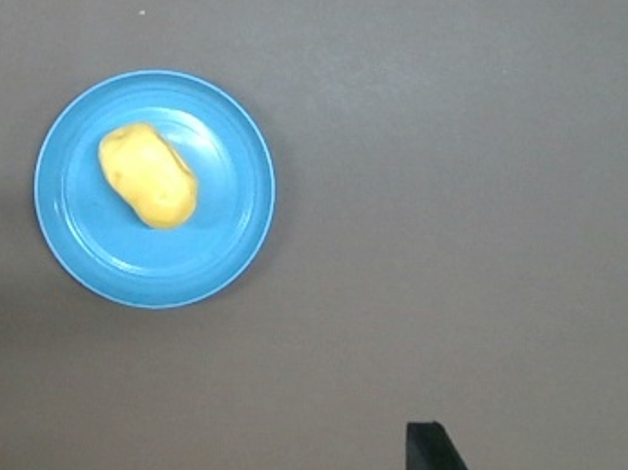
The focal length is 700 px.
Between the plate near (136, 264) and the potato, the tinier object in reality is the potato.
To reach the horizontal middle of the picture, the potato must slide right.
The translation of the plate near (136, 264) that puts it where the potato near (143, 169) is, in camera coordinates, is 13 mm right, 80 mm up and 50 mm back.
